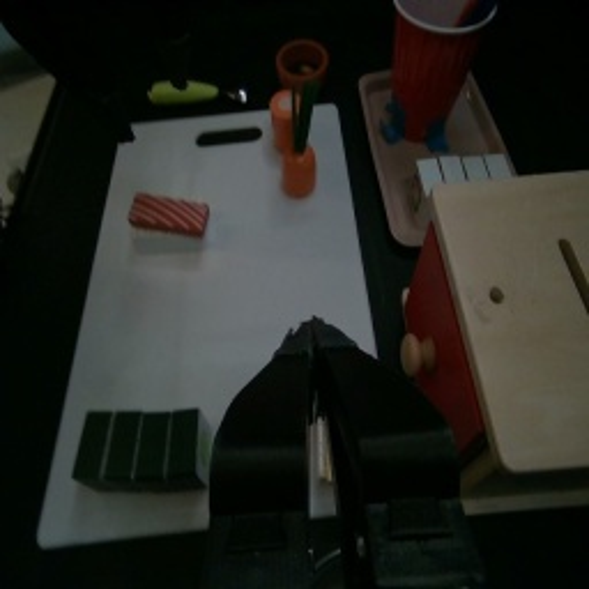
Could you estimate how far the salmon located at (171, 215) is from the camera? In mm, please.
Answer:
about 350 millimetres
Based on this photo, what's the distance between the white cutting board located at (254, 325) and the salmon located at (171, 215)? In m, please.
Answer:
about 0.115 metres
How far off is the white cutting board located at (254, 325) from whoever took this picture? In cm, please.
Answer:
about 33.3 centimetres
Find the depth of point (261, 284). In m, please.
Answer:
about 0.353 metres
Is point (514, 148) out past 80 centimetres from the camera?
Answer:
no
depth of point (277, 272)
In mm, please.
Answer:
about 358 millimetres
